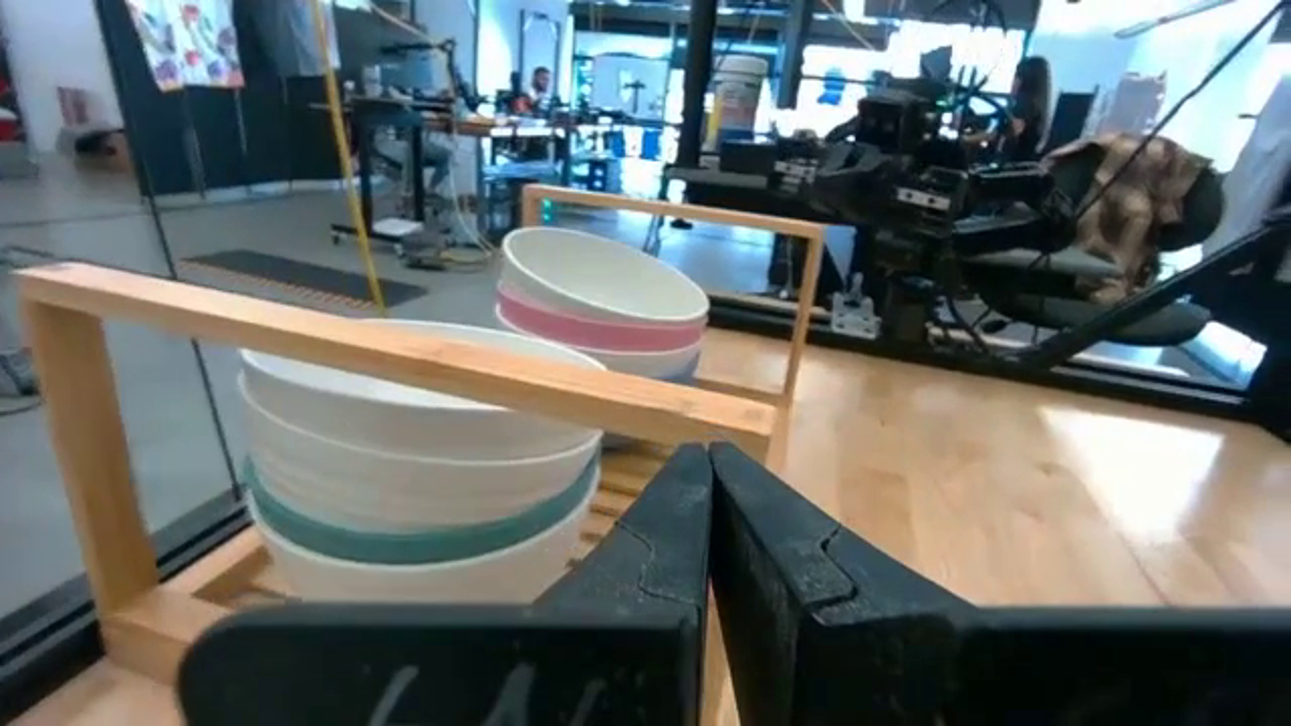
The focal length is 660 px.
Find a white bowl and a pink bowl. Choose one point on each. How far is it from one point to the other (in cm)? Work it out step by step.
White bowl: at (575, 271), depth ~ 50.8 cm
Pink bowl: at (630, 335), depth ~ 41.1 cm
Difference in the image plane ~ 7.1 cm
Depth difference = 50.8 - 41.1 = 9.7 cm
Distance = sqrt(difference in the image plane**2 + depth difference**2) = sqrt(7.1**2 + 9.7**2) = 12.0 cm
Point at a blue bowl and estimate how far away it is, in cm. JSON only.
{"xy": [446, 543], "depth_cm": 23.4}
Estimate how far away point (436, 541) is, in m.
0.233
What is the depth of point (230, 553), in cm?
31.9
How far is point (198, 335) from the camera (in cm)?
19.8
